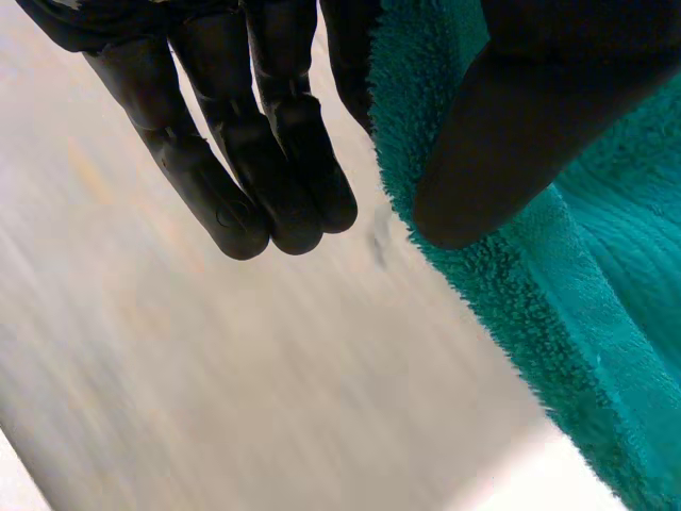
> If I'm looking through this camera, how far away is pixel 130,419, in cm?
46.6 cm
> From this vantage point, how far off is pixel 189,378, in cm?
47.8 cm
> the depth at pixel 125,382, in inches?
18.5 in
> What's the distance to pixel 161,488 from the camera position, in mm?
464 mm
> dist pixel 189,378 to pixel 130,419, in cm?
7.8 cm
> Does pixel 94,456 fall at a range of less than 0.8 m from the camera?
Yes
